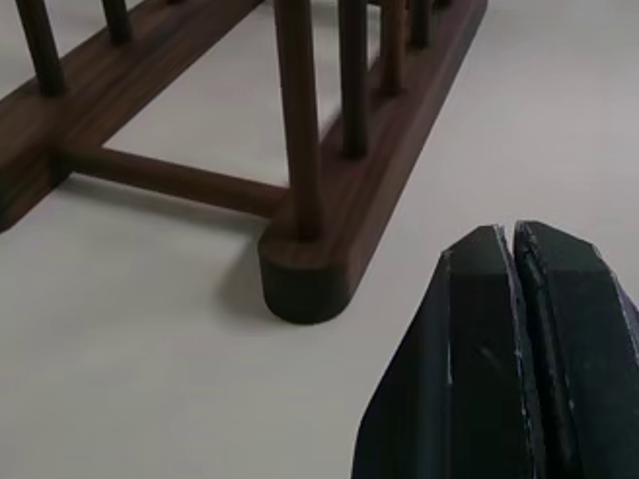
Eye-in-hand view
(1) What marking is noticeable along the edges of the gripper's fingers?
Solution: The dark fingers show thin, uneven, pale lines along their edges.
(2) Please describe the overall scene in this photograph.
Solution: A dark brown wooden rack with upright rods stands on a plain, pale surface. The dark fingers of a gripper extend into view from the lower right, and no other separate object is clearly visible.
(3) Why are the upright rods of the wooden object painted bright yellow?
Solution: The upright rods are not bright yellow; they are dark brown.
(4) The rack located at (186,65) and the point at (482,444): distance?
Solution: 27 centimeters
